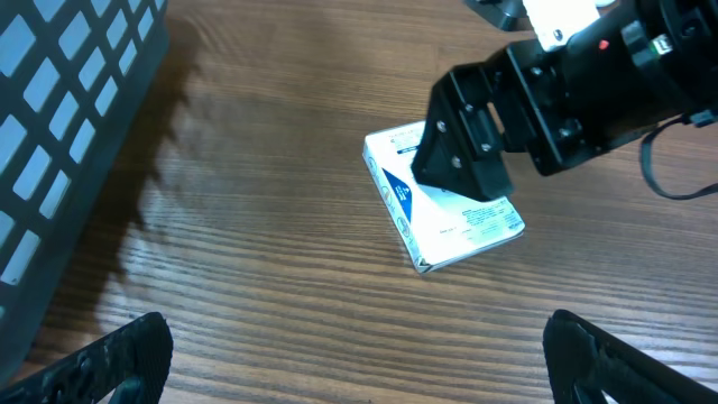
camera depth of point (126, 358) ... 0.076 meters
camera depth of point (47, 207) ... 0.191 meters
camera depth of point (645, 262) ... 0.274 meters
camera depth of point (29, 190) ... 0.175 meters
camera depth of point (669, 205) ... 0.301 meters
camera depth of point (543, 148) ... 0.165 meters
